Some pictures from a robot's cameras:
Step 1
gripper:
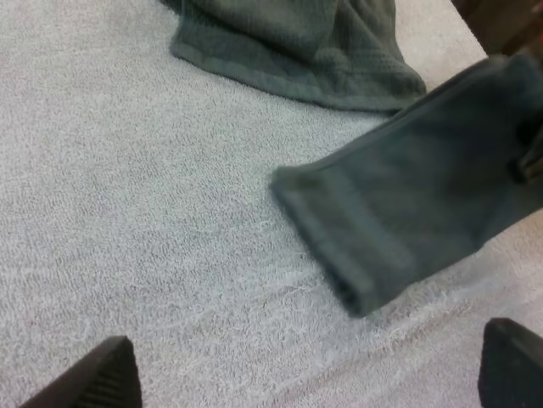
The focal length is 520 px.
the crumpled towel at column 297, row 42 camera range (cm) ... 47.1
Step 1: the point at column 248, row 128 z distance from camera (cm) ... 44.7
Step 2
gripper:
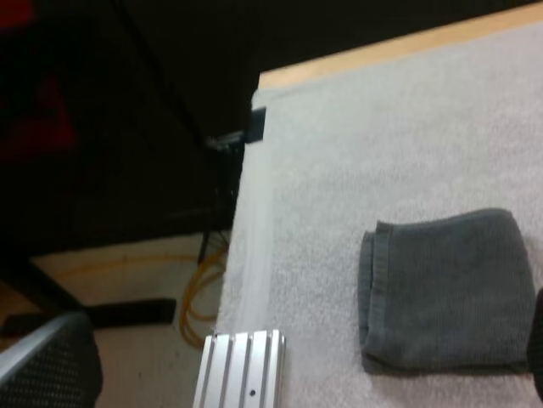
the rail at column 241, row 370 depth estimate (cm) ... 47.0
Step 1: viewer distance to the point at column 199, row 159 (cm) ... 41.5
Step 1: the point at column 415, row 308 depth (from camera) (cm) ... 44.0
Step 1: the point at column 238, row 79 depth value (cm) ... 45.8
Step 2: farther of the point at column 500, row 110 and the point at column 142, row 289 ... point at column 142, row 289
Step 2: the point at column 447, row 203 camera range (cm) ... 52.4
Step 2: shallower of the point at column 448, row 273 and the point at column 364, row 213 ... point at column 448, row 273
